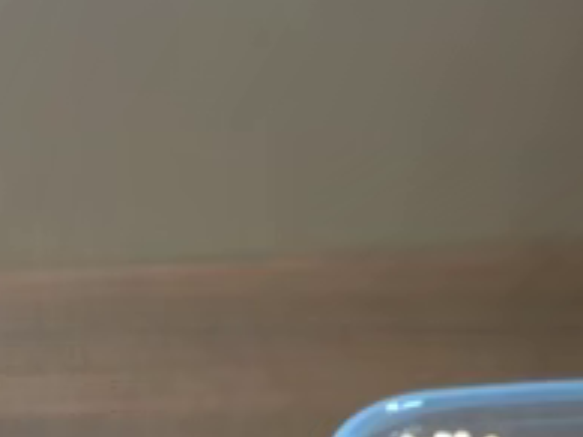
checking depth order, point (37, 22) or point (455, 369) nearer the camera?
point (455, 369)

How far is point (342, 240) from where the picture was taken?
around 63.5 centimetres

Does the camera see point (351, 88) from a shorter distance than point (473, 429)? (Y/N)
N

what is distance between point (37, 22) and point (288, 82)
around 15.3 centimetres

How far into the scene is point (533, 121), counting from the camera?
around 60.2 centimetres

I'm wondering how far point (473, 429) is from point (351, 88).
around 30.5 centimetres

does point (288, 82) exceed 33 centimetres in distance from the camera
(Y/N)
Y

